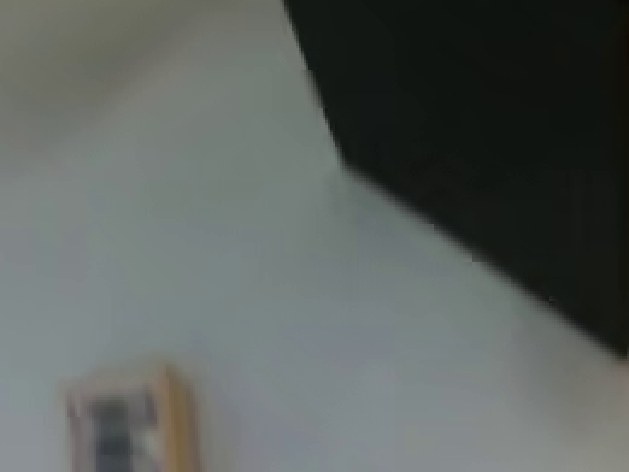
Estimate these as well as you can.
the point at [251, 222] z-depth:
28.5 centimetres
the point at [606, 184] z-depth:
20.5 centimetres
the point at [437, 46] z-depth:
20.9 centimetres
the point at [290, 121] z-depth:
29.3 centimetres
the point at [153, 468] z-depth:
25.6 centimetres
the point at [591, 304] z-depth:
24.9 centimetres
